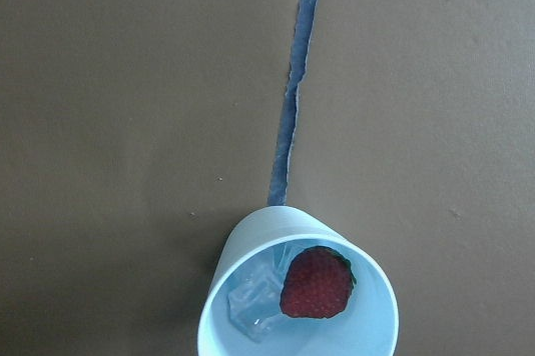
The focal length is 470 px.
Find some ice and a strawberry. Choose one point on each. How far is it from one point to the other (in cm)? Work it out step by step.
Ice: at (255, 283), depth ≈ 24.3 cm
Strawberry: at (321, 280), depth ≈ 22.0 cm
Gap in the image plane ≈ 3.5 cm
Depth gap = 24.3 − 22.0 = 2.3 cm
Total distance = √(gap in the image plane² + depth gap²) = √(3.5² + 2.3²) = 4.2 cm
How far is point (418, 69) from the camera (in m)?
0.265
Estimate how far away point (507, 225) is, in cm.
28.4
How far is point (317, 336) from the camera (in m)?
0.223
